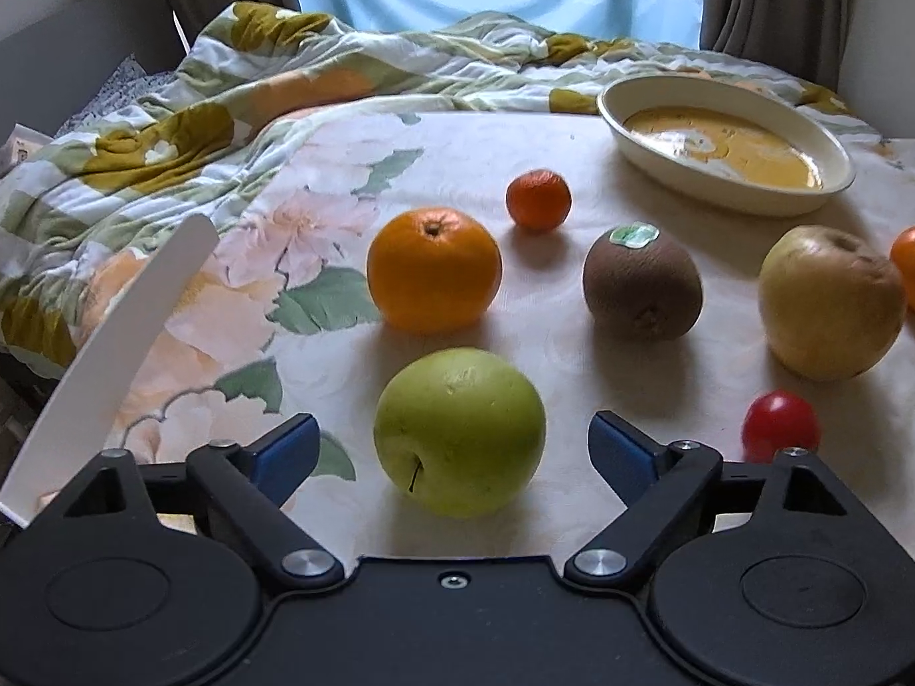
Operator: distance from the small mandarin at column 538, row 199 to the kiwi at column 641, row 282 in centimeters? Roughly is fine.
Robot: 9 cm.
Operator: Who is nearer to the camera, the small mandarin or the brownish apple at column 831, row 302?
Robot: The brownish apple.
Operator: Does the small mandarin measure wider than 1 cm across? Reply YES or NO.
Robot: YES.
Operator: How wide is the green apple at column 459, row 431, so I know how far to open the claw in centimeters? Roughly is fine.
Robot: 5 cm.
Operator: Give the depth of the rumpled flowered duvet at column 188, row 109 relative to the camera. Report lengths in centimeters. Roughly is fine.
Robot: 82 cm.
